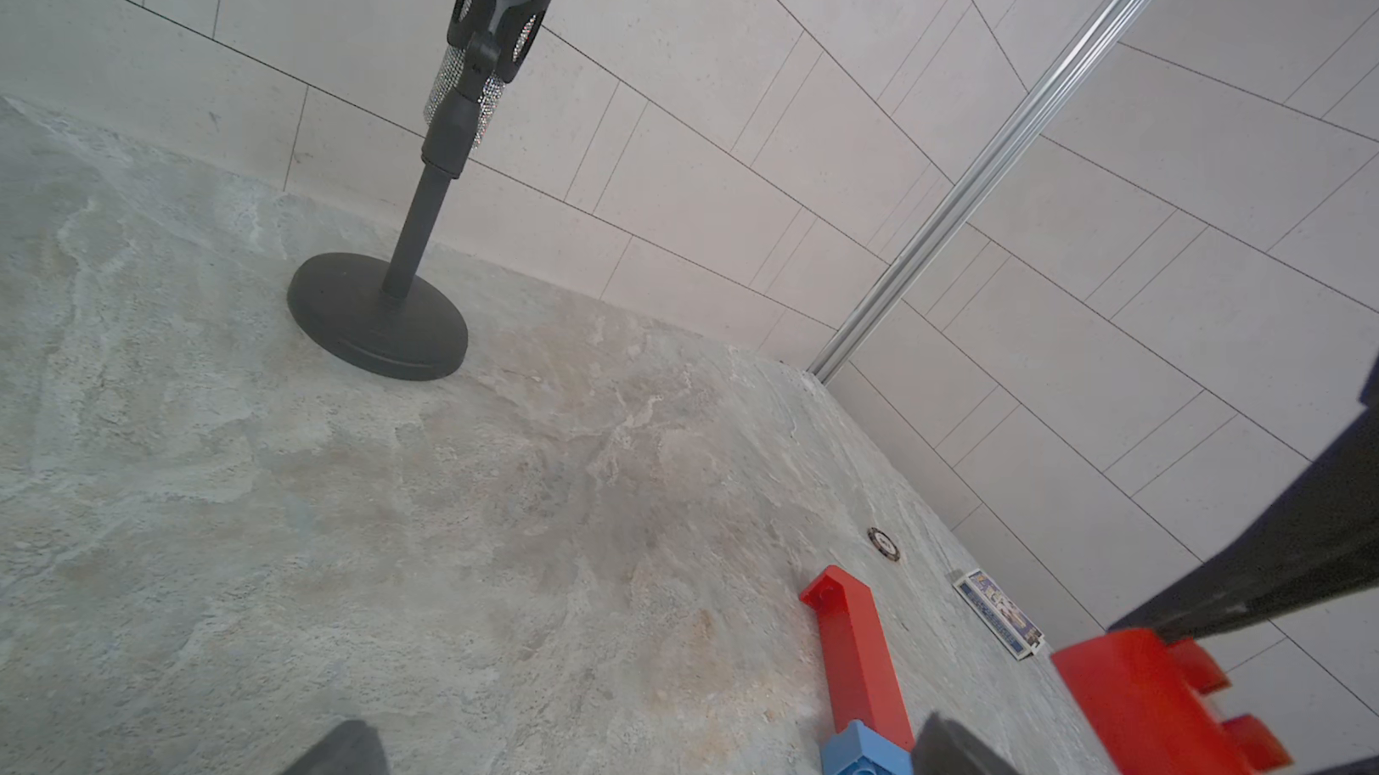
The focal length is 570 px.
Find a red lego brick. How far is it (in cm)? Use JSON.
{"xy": [866, 698], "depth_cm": 32.8}
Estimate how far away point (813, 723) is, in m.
0.328
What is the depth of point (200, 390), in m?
0.263
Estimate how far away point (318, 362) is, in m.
0.315
